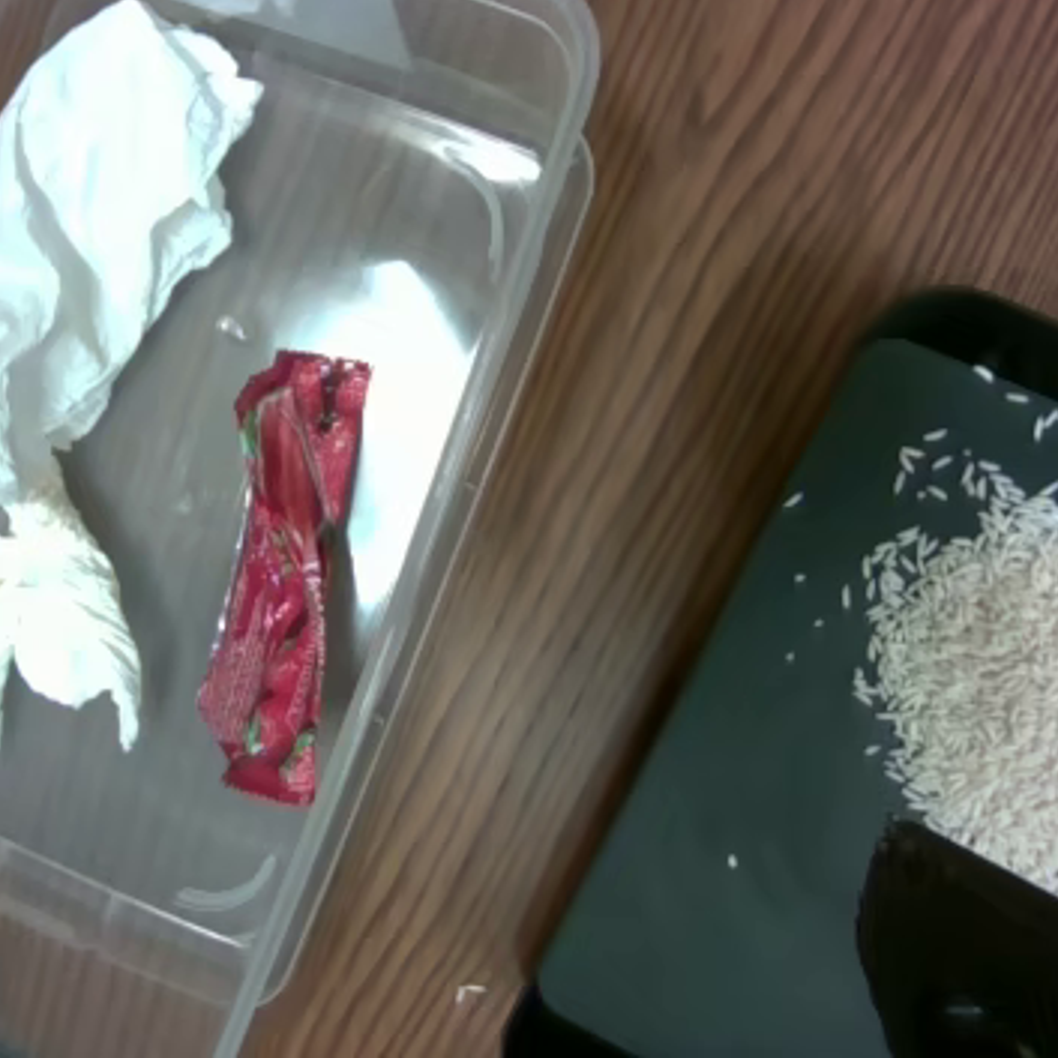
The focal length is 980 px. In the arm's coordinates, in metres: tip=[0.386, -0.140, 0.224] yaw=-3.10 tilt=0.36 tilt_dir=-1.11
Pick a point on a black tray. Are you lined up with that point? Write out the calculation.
Black tray: at (702, 957)
Where the gripper would land: (500, 554)
Error right in the image ≈ 0.070 m
Error up in the image ≈ -0.132 m
Image right, in the arm's axes = (cos(yaw), sin(yaw)) = (cos(-3.10), sin(-3.10)) = (-0.999, -0.042)
Image up, in the arm's axes = (-sin(yaw), cos(yaw)) = (0.042, -0.999)
Move = error right × image right + error up × image up = 0.070 × (-0.999, -0.042) + (-0.132) × (0.042, -0.999) = (-0.075, 0.129) m
Target = tip + move = (0.386, -0.140) + (-0.075, 0.129) = (0.311, -0.011) m
Length of the move = √((-0.075)² + 0.129²) = 0.149 m
Lined up (within 0.02 m)? 0.149 ≥ 0.02, so no
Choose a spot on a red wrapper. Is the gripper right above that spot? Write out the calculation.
Red wrapper: at (301, 400)
Where the gripper would land: (500, 554)
Error right in the image ≈ -0.062 m
Error up in the image ≈ 0.050 m
Image right, in the arm's axes = (cos(yaw), sin(yaw)) = (cos(-3.10), sin(-3.10)) = (-0.999, -0.042)
Image up, in the arm's axes = (-sin(yaw), cos(yaw)) = (0.042, -0.999)
Move = error right × image right + error up × image up = -0.062 × (-0.999, -0.042) + 0.050 × (0.042, -0.999) = (0.064, -0.047) m
Target = tip + move = (0.386, -0.140) + (0.064, -0.047) = (0.450, -0.187) m
Length of the move = √(0.064² + (-0.047)²) = 0.079 m
Lined up (within 0.02 m)? 0.079 ≥ 0.02, so no
